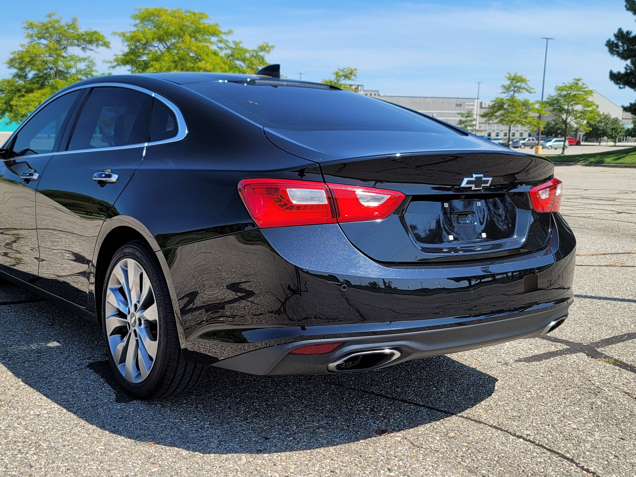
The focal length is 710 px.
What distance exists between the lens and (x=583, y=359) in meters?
4.16

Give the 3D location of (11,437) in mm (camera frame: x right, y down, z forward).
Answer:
(-1232, 803, 2778)

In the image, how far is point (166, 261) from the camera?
9.56 feet

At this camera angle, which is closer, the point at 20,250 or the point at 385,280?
the point at 385,280

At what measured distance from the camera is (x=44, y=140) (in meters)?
4.31

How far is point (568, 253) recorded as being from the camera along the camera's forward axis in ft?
10.8

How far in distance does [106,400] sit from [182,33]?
25589 mm

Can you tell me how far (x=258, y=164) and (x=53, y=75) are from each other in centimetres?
2551

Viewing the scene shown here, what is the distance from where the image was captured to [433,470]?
2.68 metres

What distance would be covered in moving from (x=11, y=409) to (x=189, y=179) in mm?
1316

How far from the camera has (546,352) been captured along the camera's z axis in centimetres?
432

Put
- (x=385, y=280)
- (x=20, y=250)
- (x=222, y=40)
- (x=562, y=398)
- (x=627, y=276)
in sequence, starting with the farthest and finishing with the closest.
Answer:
(x=222, y=40), (x=627, y=276), (x=20, y=250), (x=562, y=398), (x=385, y=280)

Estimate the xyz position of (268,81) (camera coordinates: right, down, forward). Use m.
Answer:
(-0.28, -0.89, 4.01)

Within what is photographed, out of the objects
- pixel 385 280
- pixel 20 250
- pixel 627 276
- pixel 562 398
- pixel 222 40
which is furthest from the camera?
pixel 222 40

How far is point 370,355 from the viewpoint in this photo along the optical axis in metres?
2.65

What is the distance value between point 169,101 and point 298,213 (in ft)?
3.98

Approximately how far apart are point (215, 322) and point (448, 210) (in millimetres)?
1002

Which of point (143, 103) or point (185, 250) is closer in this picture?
point (185, 250)

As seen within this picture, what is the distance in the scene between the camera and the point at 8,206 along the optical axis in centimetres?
445

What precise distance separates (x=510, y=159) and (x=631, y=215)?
10099mm

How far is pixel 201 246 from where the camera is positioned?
2.77 meters

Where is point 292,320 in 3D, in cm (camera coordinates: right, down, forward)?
(-9, 29, 257)

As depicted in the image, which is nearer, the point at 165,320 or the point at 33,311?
the point at 165,320
